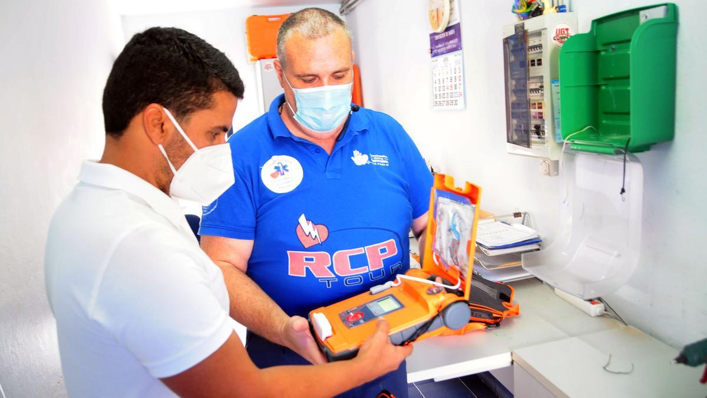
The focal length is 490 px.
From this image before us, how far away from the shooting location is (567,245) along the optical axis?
172 centimetres

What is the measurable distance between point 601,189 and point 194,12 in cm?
471

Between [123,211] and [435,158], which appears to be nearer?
[123,211]

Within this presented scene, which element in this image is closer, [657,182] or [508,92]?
[657,182]

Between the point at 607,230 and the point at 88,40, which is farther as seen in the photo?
the point at 88,40

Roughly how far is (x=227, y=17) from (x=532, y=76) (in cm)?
416

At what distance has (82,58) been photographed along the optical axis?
3.58 m

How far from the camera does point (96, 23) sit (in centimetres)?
410

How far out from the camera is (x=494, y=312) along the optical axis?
165 cm

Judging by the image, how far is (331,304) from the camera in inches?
54.9

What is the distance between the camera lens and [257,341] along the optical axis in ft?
4.84

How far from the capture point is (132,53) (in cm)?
91

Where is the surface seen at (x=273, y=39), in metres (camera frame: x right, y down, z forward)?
(-0.77, -1.52, 4.73)

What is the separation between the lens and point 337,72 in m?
1.49

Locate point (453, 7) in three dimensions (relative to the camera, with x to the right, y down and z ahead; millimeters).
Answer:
(523, -999, 2590)

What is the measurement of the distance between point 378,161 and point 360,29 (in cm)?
339

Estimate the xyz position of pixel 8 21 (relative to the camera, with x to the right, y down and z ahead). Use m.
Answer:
(-1.48, -0.76, 2.13)

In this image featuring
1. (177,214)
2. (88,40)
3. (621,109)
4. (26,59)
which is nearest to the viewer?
(177,214)

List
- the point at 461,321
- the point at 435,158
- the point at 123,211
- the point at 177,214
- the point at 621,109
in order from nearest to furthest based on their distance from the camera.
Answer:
1. the point at 123,211
2. the point at 177,214
3. the point at 461,321
4. the point at 621,109
5. the point at 435,158

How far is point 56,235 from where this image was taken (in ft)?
2.64

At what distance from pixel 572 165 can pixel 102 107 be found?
1499 millimetres

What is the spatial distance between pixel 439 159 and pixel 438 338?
1.58m

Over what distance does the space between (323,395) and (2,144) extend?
1.71 metres
